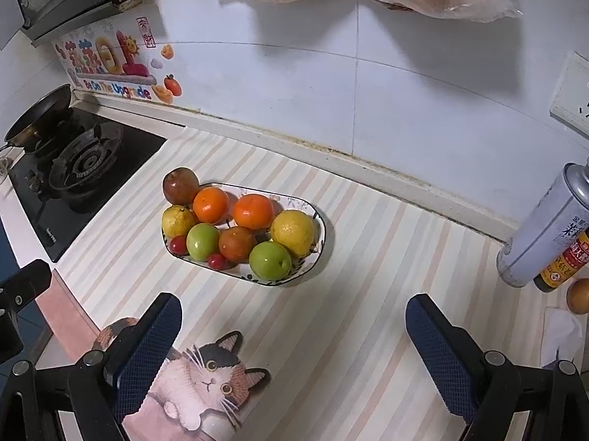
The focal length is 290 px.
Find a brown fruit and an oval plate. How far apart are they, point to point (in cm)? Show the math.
Brown fruit: at (237, 242), depth ≈ 40.7 cm
Oval plate: at (300, 265), depth ≈ 42.1 cm
Gap across the image ≈ 9.5 cm
Depth gap = 42.1 - 40.7 = 1.4 cm
Total distance = √(gap across the image² + depth gap²) = √(9.5² + 1.4²) = 9.6 cm
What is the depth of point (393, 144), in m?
0.432
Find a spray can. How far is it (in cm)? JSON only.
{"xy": [540, 233], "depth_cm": 28.5}
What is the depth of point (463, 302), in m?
0.372
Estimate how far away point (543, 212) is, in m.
0.280
